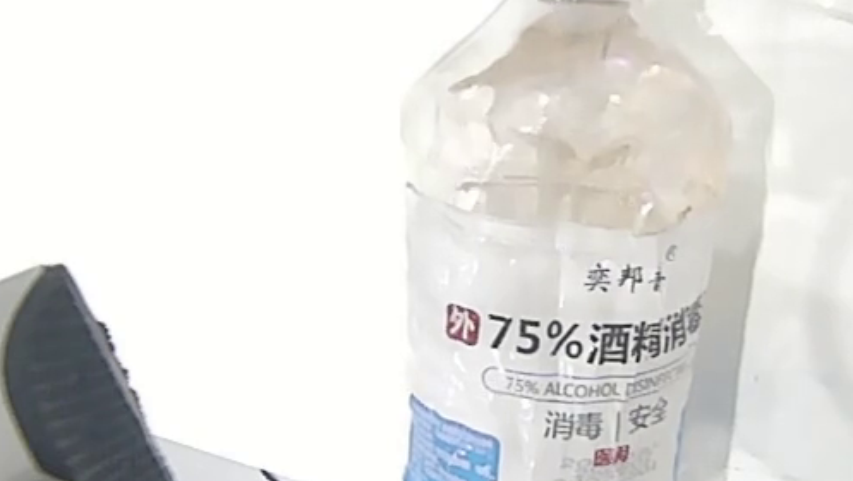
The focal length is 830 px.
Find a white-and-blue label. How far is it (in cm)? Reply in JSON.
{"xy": [556, 346], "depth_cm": 15.2}
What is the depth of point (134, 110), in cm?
26.1
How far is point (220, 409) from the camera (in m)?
0.291
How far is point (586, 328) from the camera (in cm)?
15.1
